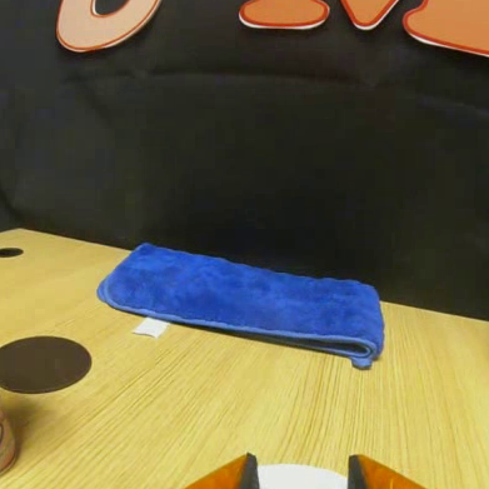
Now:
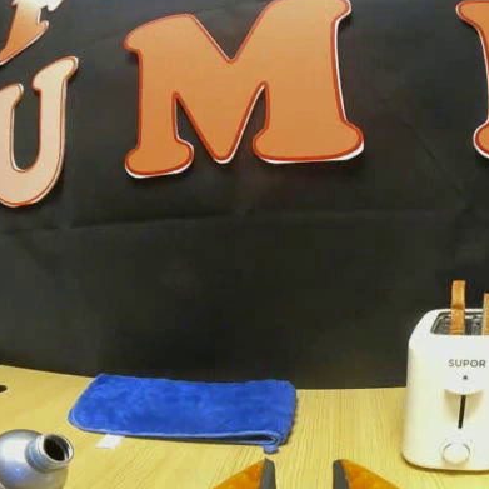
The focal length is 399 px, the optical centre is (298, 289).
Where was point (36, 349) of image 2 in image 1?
[68, 211]
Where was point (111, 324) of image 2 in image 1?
[172, 192]
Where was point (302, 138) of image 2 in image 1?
[460, 28]
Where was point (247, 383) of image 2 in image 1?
[325, 279]
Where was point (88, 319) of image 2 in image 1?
[143, 183]
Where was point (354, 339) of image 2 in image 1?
[456, 256]
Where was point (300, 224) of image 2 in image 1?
[439, 114]
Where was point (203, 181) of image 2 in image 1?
[331, 45]
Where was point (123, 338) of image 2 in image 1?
[182, 210]
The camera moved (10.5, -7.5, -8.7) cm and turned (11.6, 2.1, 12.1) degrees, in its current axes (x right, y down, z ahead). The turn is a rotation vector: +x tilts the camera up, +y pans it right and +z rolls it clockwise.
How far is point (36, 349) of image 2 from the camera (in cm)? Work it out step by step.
Same point in image 1: (68, 211)
Lens distortion: too large to triangulate
Depth by eye ~ 70.2 cm
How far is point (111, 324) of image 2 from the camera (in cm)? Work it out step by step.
Same point in image 1: (172, 192)
Lens distortion: too large to triangulate
Depth by eye ~ 65.0 cm
